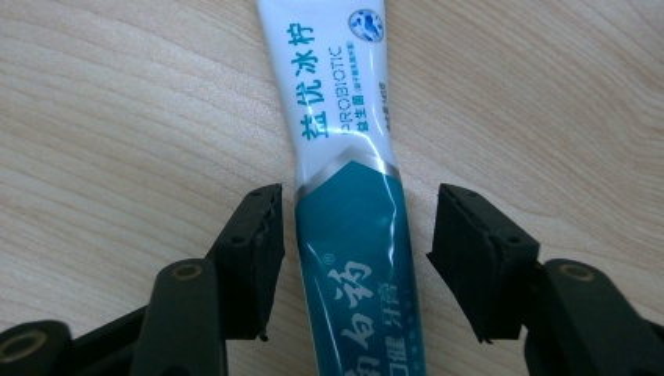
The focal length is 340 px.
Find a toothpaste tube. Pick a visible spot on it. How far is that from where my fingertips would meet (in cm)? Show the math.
Where the fingertips would meet: at (358, 207), depth ≈ 11.2 cm
Toothpaste tube: at (323, 33), depth ≈ 10.6 cm
Forward = object depth - fingertip depth = 10.6 - 11.2 = -0.6 cm
Right of the fingertips ≈ -1.1 cm
Down from the fingertips ≈ -5.5 cm
Straight-line distance = √(forward² + right² + down²) = √((-0.6)² + (-1.1)² + (-5.5)²) = 5.6 cm
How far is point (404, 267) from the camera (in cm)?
10.2
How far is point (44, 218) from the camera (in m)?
0.117
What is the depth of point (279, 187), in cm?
9.5
